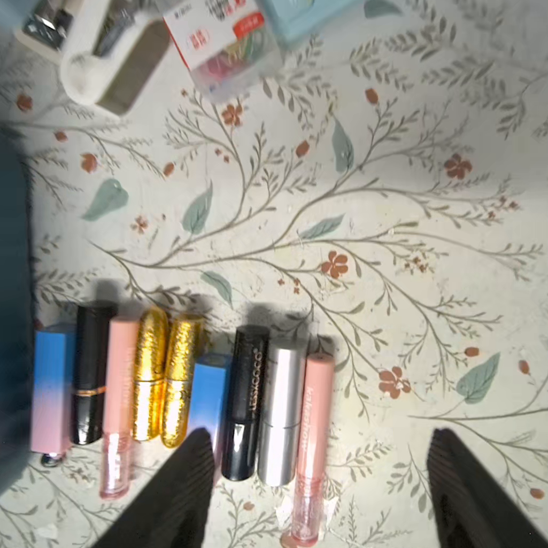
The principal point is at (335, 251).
Query: position of the silver lipstick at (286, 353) wrt camera, x right, y up, z forward, units centimeters?
Result: -2.2, -5.7, 20.4
Query: Using the camera's axis convention (x right, y up, z forward), give the vector in centimeters that goes from the gripper's fingertips to the pink gloss tube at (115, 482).
Result: -13.0, -8.5, 12.6
